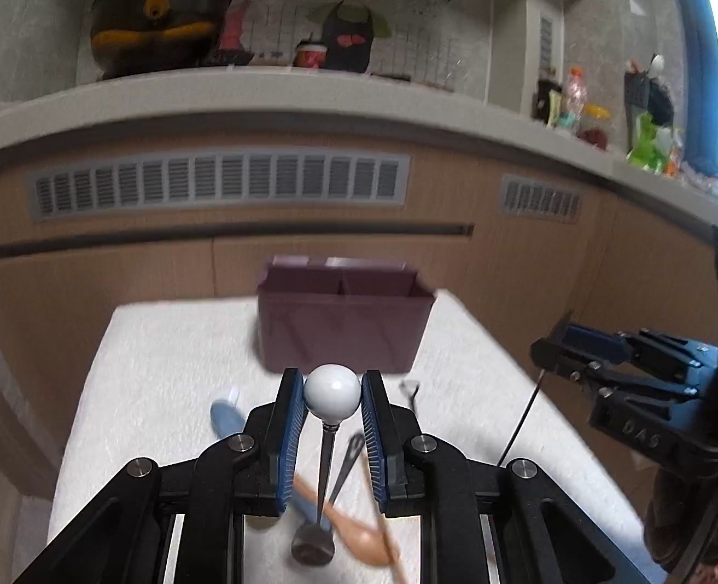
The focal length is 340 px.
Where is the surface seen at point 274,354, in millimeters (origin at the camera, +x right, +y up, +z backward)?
(-90, -67, -349)

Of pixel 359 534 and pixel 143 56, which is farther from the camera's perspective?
pixel 143 56

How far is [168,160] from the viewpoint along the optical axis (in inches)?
14.46

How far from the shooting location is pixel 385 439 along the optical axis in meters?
0.08

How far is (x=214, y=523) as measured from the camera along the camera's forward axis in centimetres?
4.7

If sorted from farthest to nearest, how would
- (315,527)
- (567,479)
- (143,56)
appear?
(143,56)
(567,479)
(315,527)

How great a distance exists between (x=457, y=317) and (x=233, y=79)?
0.47m

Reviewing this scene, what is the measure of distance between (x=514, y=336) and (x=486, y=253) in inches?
11.23

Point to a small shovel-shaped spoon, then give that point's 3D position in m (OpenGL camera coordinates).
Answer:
(413, 399), at (0.062, -0.119, -0.360)

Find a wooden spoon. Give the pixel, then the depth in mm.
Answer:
(356, 532), 209 mm

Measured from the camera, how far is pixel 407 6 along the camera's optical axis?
0.79m

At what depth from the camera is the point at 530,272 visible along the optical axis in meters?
0.69

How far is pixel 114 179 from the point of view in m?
0.35

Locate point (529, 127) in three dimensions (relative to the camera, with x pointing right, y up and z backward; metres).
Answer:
(0.303, 0.282, -0.483)

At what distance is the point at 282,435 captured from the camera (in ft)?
0.26

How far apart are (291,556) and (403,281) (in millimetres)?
316

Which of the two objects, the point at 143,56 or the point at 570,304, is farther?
the point at 570,304

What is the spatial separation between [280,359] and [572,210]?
0.70 m

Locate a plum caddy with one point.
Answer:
(343, 327)

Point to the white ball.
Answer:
[332,393]

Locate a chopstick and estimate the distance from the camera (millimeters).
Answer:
(391, 550), 198 millimeters

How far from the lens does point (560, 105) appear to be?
80.0 cm
